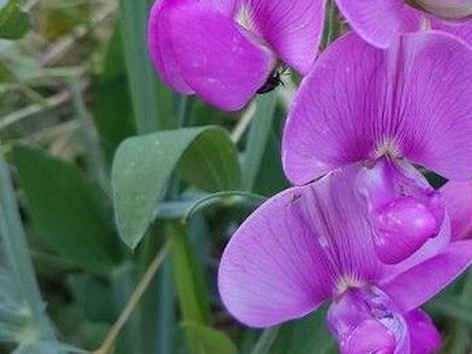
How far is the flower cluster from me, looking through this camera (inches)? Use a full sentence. Along the camera's viewing axis, the flower cluster is 7.2 inches out.
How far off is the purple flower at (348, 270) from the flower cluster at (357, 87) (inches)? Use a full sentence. Taking depth into account, the flower cluster at (357, 87) and the purple flower at (348, 270) are 1.0 inches apart.
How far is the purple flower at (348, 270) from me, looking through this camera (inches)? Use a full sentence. The camera sees the purple flower at (348, 270) at a depth of 7.7 inches.
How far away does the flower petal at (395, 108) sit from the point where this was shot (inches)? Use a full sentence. Seen from the camera, the flower petal at (395, 108) lies at a depth of 7.3 inches.
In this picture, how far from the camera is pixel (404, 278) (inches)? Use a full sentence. In this image, the depth of pixel (404, 278) is roughly 7.7 inches.
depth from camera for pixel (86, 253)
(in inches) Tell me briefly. Pixel (86, 253) sits 10.3 inches from the camera.
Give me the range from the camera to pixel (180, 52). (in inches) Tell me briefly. The picture puts pixel (180, 52) at a depth of 7.2 inches.
